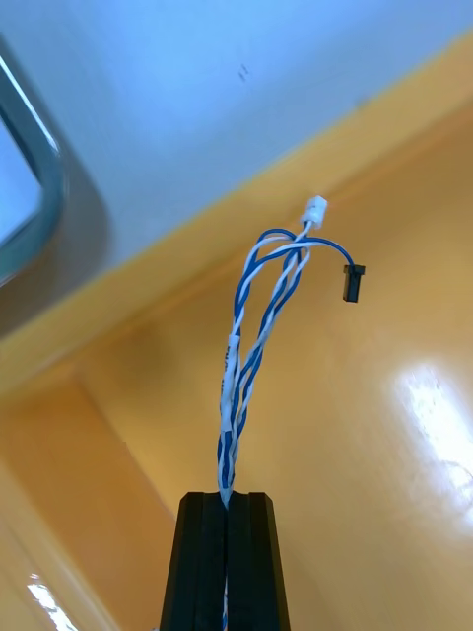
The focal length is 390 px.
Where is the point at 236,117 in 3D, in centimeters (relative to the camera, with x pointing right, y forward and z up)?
(0.4, 18.1, 9.2)

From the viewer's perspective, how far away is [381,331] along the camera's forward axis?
0.187 m

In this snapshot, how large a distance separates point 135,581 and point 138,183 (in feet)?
0.604

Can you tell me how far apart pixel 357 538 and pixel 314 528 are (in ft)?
0.074

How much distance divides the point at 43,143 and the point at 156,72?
6.3cm

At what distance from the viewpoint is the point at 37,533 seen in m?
0.151

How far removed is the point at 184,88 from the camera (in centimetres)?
18.1

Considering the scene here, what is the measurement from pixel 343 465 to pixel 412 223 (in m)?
0.125

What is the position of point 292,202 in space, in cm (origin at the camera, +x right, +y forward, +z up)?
(2.1, 12.5, 3.6)

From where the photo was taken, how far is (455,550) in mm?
198

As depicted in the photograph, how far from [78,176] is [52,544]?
6.51 inches

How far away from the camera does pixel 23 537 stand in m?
0.152

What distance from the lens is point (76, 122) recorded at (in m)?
0.189

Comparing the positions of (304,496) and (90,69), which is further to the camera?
(304,496)

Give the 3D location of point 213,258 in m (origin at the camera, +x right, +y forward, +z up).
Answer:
(-0.005, 0.128, 0.018)

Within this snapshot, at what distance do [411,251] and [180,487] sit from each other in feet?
0.559

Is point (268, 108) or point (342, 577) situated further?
point (342, 577)

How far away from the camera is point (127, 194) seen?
0.193m

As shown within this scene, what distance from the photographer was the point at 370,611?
21.1 cm

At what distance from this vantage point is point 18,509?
5.88 inches

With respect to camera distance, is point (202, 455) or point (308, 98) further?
point (202, 455)
